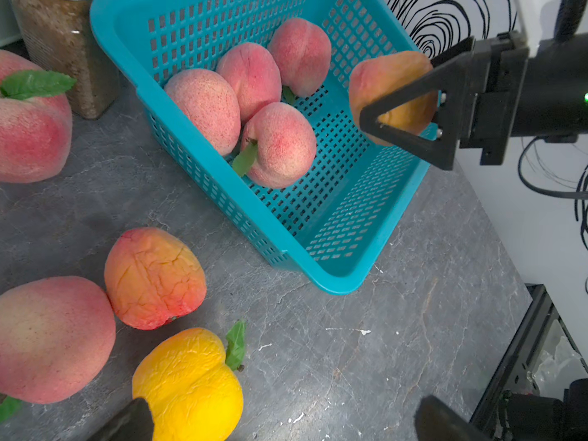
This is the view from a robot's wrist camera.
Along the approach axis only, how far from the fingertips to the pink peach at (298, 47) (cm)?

About 33 cm.

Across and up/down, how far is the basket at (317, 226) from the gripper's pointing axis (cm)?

4 cm right and 4 cm down.

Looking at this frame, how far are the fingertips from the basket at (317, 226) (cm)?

About 26 cm.

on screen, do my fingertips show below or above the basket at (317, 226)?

Below.

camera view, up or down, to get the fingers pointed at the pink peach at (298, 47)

Up.

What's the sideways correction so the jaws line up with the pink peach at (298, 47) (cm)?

2 cm right.

